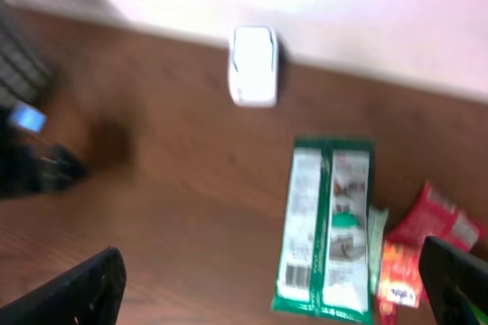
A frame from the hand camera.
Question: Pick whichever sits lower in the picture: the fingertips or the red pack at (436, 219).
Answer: The fingertips are lower in the picture.

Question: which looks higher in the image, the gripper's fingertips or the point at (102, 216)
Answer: In the image, the point at (102, 216) appears higher than the gripper's fingertips.

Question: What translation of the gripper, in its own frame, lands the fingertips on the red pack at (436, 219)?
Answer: You'd move 26 cm to the right, 20 cm down and 30 cm forward.

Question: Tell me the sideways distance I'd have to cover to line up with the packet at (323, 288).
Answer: About 8 cm to the right.

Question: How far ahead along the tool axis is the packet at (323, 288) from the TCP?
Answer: Still 23 cm.

